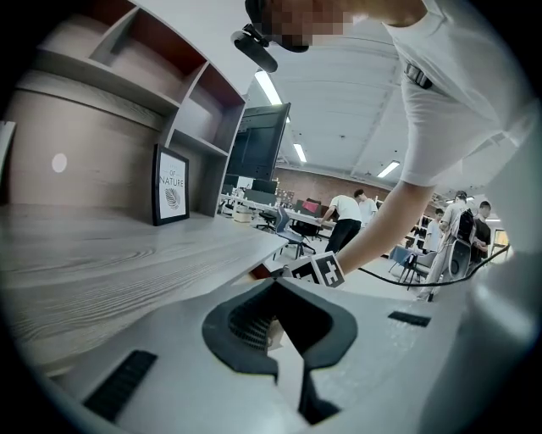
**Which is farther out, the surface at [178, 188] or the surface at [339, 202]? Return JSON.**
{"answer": "surface at [339, 202]"}

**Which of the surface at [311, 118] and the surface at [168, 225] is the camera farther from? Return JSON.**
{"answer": "surface at [311, 118]"}

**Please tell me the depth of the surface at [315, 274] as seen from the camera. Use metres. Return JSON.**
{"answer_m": 0.18}

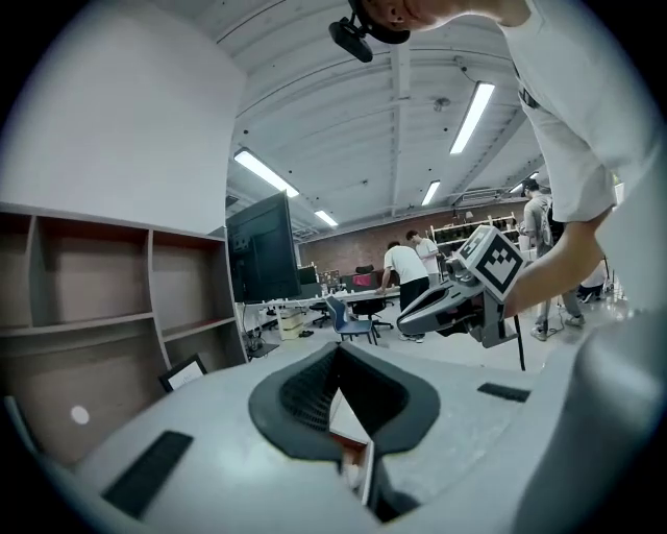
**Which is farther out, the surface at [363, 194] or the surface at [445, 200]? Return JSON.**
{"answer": "surface at [445, 200]"}

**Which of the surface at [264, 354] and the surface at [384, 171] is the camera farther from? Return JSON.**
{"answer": "surface at [384, 171]"}

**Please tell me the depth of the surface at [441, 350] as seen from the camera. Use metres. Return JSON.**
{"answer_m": 1.73}

